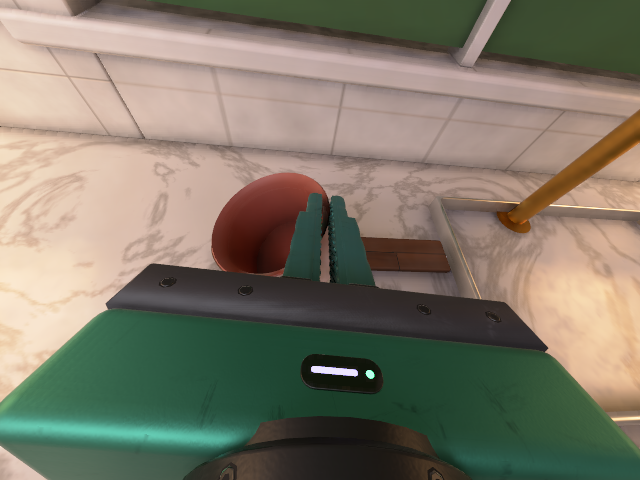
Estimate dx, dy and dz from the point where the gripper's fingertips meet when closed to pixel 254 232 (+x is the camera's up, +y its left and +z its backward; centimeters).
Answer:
(-2.1, 8.2, -6.4)

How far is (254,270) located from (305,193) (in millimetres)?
106

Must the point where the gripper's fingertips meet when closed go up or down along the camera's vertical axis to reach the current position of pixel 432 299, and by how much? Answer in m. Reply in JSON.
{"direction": "down", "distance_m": 0.051}

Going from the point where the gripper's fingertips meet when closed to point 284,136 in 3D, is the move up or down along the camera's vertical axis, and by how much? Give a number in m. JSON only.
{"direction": "up", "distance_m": 0.187}

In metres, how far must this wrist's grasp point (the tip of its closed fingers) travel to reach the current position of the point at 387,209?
0.28

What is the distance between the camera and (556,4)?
13.50 inches

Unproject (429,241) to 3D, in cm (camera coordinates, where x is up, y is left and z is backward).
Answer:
(-0.3, -19.1, -39.7)

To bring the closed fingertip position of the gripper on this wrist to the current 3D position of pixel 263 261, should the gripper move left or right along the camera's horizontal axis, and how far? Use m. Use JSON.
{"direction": "left", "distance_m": 0.073}

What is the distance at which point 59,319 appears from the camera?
28.3cm

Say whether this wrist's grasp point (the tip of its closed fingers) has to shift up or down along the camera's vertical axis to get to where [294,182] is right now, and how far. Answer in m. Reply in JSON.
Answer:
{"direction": "up", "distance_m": 0.028}

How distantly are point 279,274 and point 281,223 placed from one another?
12.8cm

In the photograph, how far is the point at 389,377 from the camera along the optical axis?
0.174 ft

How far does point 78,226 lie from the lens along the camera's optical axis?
35.3 centimetres

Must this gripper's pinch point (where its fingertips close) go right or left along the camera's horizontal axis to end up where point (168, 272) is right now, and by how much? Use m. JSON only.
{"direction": "left", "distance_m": 0.055}

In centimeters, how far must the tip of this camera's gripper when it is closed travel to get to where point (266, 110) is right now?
32.8

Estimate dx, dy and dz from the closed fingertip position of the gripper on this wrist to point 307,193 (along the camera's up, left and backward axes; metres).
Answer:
(0.018, 0.018, -0.029)

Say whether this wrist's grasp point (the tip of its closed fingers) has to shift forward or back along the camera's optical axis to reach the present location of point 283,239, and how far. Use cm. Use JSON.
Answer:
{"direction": "forward", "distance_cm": 7.6}

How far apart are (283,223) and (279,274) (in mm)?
130

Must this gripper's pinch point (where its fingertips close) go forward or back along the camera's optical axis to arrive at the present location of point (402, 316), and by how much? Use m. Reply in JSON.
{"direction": "back", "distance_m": 0.135}

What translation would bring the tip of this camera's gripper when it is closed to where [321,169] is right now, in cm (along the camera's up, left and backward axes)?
(12.3, 0.1, -28.5)
